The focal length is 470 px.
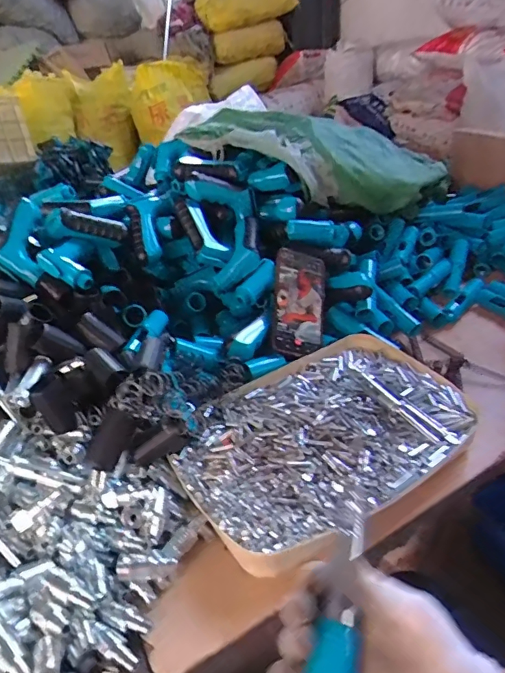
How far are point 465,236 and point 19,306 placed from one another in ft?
2.965

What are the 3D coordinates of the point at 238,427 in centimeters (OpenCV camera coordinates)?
(-1.6, 10.3, 53.0)

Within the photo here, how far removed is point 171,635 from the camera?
41.9 cm

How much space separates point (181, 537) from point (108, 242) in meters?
0.478

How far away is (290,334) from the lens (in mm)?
683

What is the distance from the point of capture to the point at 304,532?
1.454ft

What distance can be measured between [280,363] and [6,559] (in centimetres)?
39.1

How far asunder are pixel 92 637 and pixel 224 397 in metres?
0.286

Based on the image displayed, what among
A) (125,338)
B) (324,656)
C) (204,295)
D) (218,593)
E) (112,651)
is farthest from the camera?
(204,295)

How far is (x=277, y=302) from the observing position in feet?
2.271

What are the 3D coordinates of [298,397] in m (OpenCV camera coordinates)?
(0.057, 0.077, 0.588)

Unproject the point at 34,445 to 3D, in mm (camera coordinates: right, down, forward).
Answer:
(-249, 124, 536)

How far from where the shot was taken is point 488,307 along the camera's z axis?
2.905 ft

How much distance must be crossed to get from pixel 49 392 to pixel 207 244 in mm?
355

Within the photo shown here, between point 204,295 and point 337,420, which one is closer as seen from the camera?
point 337,420

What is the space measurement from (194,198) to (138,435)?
1.350 feet

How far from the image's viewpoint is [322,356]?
0.688m

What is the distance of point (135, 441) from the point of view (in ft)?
1.758

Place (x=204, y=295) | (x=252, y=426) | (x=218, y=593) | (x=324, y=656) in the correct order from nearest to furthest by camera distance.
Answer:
(x=324, y=656) < (x=218, y=593) < (x=252, y=426) < (x=204, y=295)

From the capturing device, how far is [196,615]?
17.07 inches

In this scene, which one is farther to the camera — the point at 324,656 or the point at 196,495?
the point at 196,495

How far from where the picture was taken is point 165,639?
0.416 metres

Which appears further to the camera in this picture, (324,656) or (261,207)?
(261,207)
